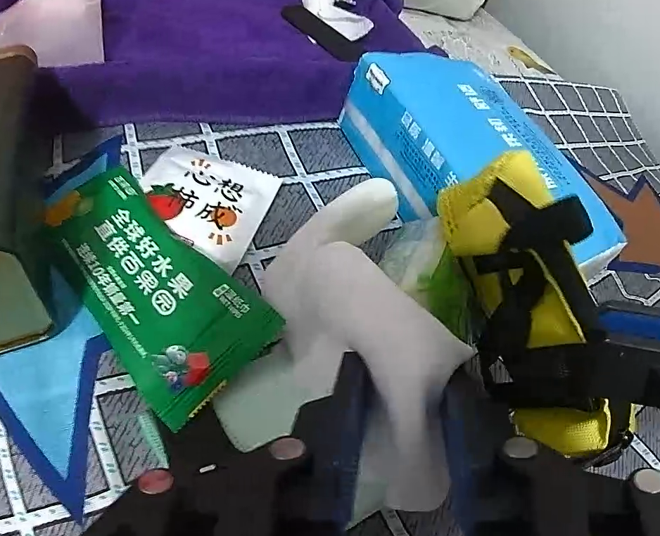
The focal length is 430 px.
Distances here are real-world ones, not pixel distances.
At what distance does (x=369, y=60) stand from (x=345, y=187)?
71mm

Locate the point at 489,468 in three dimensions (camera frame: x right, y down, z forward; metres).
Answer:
(0.029, 0.038, 0.072)

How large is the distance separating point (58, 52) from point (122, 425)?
0.207 meters

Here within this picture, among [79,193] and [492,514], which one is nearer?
[492,514]

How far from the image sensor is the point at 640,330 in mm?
92

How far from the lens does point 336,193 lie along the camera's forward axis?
0.229 metres

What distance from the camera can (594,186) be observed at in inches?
12.32

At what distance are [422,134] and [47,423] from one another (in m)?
0.200

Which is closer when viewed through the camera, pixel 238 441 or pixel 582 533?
pixel 582 533

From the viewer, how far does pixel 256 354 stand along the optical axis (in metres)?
0.140

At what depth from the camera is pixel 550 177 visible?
0.601ft

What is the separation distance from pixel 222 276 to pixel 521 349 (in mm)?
103

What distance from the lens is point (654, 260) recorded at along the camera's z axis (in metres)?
0.265

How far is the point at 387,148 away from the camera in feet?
0.715

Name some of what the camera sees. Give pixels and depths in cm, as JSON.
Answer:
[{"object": "green snack packet", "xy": [160, 288], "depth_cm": 15.1}, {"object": "white sachet", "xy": [211, 204], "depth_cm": 19.4}, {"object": "pouch", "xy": [518, 272], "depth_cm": 11.0}, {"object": "purple towel", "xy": [211, 42], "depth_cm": 27.4}, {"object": "white cloth", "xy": [366, 307], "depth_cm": 11.1}]

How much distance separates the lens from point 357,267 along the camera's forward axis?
122 mm

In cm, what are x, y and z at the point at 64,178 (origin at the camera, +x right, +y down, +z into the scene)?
(-13.6, -4.3, 18.5)

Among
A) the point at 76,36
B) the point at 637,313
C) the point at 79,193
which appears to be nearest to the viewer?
the point at 637,313
